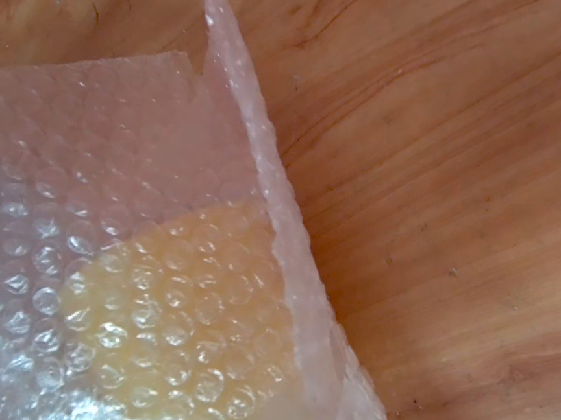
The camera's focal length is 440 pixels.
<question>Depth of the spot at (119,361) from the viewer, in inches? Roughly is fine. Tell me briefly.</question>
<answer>Looking through the camera, the spot at (119,361) is about 6 in away.</answer>
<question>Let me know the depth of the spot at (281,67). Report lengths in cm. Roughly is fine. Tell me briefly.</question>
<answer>From the viewpoint of this photo, the spot at (281,67) is 21 cm away.</answer>
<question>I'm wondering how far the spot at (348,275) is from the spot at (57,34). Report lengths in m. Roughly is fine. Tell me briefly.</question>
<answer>Going straight from the spot at (57,34) to the spot at (348,275) covers 0.23 m.</answer>
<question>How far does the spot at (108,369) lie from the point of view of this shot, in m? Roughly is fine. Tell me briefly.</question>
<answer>The range from the camera to the spot at (108,369) is 0.16 m.</answer>
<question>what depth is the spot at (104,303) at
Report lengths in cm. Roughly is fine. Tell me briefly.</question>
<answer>The spot at (104,303) sits 17 cm from the camera.</answer>
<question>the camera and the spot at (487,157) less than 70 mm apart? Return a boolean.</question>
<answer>False</answer>
